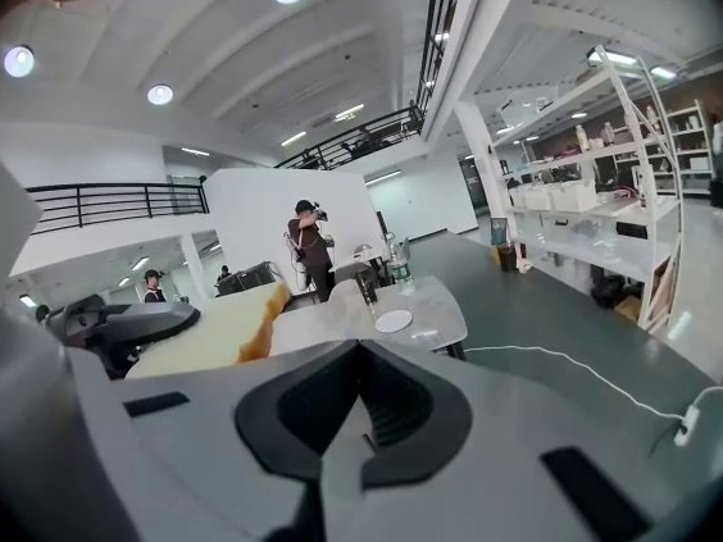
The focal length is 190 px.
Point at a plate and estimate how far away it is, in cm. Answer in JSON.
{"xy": [392, 322], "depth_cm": 72.7}
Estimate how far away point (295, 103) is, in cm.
438.9
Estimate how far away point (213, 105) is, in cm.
357.0
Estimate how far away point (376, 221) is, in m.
3.56
